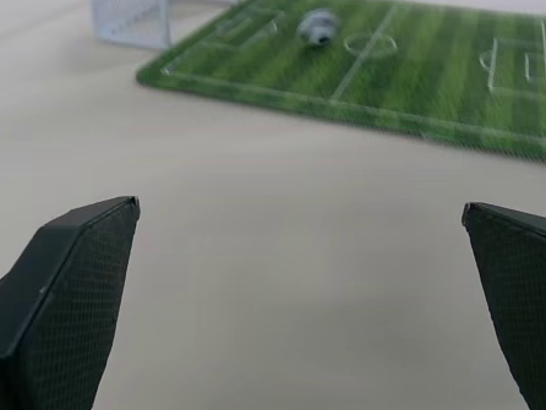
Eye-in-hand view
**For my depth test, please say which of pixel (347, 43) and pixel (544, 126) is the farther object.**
pixel (347, 43)

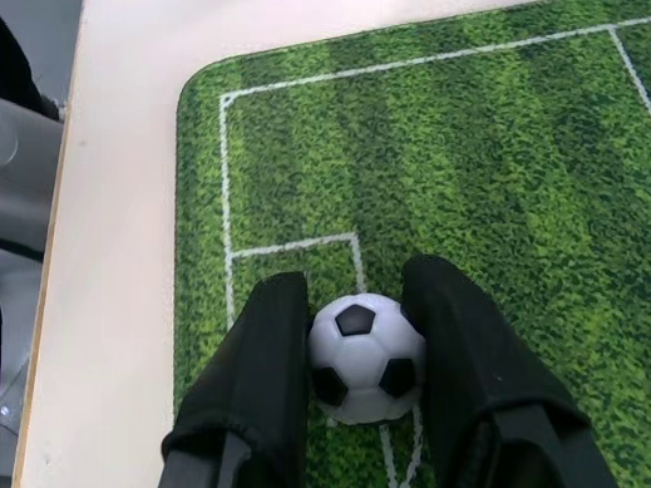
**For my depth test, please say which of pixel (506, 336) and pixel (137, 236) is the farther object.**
pixel (137, 236)

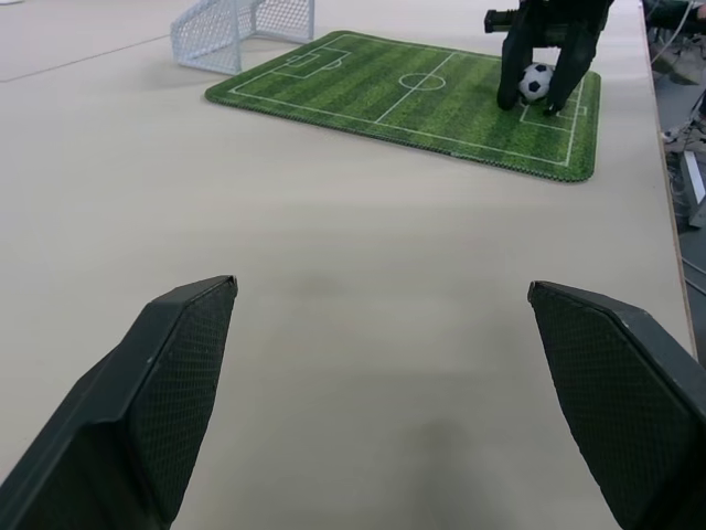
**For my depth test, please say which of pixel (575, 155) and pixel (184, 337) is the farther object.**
pixel (575, 155)

